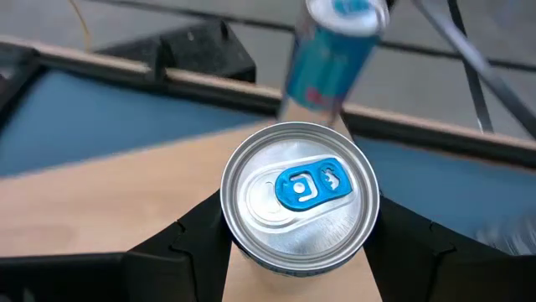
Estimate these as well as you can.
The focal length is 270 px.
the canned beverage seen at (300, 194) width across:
4.8 centimeters
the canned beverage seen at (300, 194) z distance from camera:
8.3 centimeters
